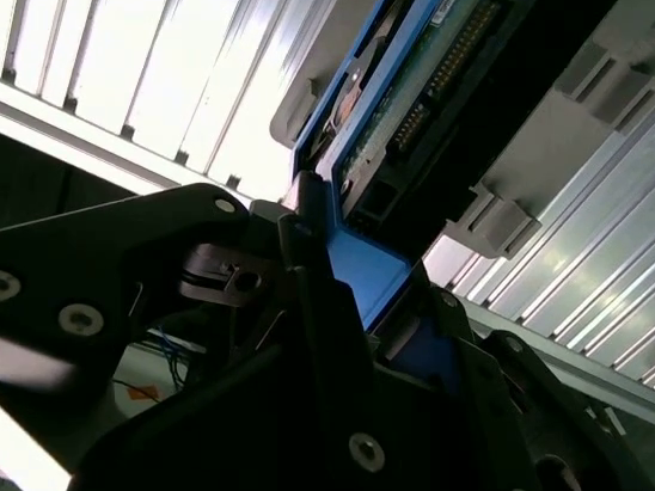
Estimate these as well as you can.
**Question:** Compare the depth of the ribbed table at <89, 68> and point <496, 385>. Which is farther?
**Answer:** the ribbed table at <89, 68>

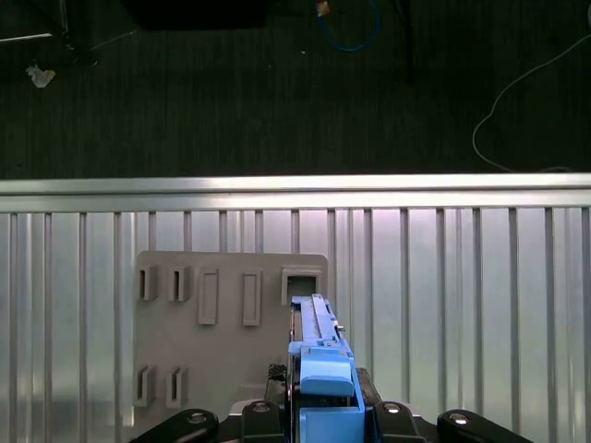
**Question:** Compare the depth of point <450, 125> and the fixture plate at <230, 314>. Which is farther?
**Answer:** point <450, 125>

